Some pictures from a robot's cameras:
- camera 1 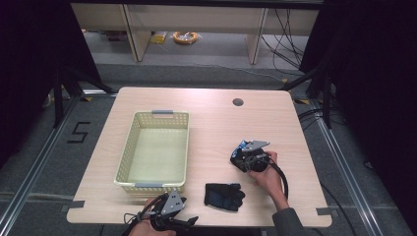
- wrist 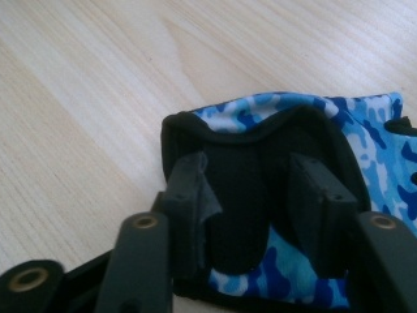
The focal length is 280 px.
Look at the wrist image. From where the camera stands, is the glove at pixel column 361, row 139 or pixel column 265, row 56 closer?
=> The glove at pixel column 361, row 139.
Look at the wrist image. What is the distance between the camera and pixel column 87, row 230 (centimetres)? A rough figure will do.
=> 11 centimeters.
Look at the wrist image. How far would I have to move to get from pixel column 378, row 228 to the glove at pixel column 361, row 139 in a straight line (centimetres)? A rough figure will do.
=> 6 centimeters.
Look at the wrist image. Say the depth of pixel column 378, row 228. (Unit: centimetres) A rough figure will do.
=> 6 centimeters.
